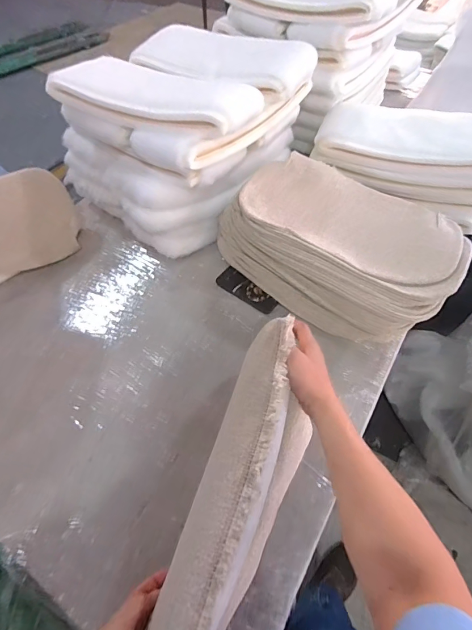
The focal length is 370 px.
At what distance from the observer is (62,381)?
33.20 inches

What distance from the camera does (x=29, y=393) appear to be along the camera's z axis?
832 millimetres

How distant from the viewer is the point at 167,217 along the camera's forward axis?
875mm

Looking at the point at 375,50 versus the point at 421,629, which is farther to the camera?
the point at 375,50

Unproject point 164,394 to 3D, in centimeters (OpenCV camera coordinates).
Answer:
(-14.0, 15.5, 79.4)

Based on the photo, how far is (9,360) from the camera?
0.872 m

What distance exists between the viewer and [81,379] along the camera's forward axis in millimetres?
839

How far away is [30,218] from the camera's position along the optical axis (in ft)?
3.213

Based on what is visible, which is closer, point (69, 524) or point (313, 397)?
point (313, 397)

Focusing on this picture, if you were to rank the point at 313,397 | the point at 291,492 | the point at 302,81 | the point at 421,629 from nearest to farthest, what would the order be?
the point at 421,629, the point at 313,397, the point at 291,492, the point at 302,81

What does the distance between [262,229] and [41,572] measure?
66.9cm

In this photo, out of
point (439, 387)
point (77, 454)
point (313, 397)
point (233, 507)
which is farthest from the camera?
point (439, 387)

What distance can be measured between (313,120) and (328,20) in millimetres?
272

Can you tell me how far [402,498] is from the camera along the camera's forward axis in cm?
41.4

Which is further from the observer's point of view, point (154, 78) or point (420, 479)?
point (420, 479)

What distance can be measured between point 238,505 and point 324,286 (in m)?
0.404

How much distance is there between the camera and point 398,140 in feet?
2.790

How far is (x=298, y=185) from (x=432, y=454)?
0.971m

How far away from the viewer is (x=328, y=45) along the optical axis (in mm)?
873

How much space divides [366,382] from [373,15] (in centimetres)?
85.3

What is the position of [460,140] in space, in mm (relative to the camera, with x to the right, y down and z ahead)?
(531, -413, 801)

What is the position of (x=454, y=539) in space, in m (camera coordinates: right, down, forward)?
(0.701, 0.710, 1.225)

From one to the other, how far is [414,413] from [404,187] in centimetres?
85.9
